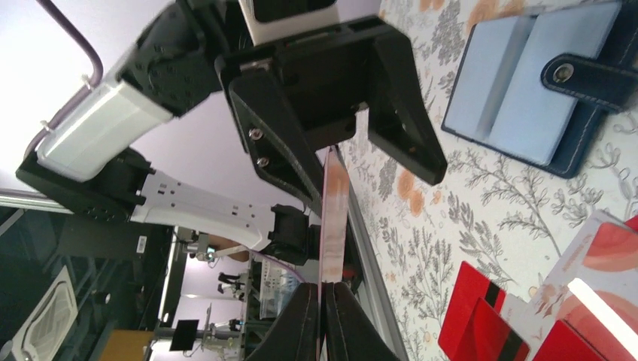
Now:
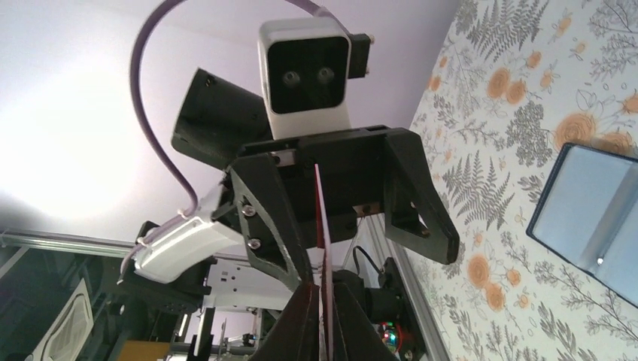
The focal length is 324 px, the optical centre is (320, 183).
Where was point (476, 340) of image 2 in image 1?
[401, 250]
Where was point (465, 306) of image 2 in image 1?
[394, 222]
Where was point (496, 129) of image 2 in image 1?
[424, 40]
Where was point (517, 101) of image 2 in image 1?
[441, 5]
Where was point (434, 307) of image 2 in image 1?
[371, 233]
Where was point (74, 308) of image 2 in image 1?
[57, 296]
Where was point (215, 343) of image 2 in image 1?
[200, 328]
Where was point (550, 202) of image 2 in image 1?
[458, 87]
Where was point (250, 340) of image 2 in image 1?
[237, 325]
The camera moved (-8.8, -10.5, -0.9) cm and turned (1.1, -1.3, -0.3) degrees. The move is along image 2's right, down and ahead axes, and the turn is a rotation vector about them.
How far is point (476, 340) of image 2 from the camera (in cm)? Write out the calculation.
Same point in image 1: (401, 250)
Lens distortion: small
Without the rotation = (401, 250) rotated by (-1.1, 1.3, 0.3) degrees = (409, 257)
Parallax in y = 257 - 340 = -83 px
Pixels from centre = 257 - 183 = 74 px
Depth = (focal length * move down - pixels from centre * move ahead) / parallax = (324 * (-10.5) - 74 * (-0.9)) / (-83) = (-3402 - (-66.6)) / (-83) = -3335.4 / (-83) = 40.2 cm
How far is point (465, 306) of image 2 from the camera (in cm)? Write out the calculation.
Same point in image 1: (394, 222)
Lens distortion: small
Without the rotation = (394, 222) rotated by (-1.1, 1.3, 0.3) degrees = (402, 229)
Parallax in y = 229 - 306 = -77 px
Pixels from centre = 229 - 183 = 46 px
Depth = (focal length * move down - pixels from centre * move ahead) / parallax = (324 * (-10.5) - 46 * (-0.9)) / (-77) = (-3402 - (-41.4)) / (-77) = -3360.6 / (-77) = 43.6 cm
